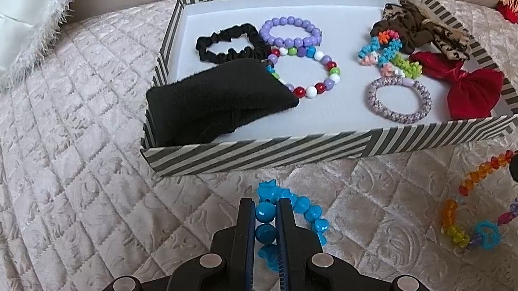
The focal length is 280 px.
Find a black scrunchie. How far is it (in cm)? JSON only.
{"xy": [260, 51], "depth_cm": 25.0}
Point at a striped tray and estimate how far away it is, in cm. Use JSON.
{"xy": [217, 157], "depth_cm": 17.2}
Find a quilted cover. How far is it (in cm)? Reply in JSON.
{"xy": [44, 201], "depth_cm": 18.1}
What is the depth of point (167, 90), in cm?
16.9
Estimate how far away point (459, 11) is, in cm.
34.1
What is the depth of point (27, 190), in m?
0.186
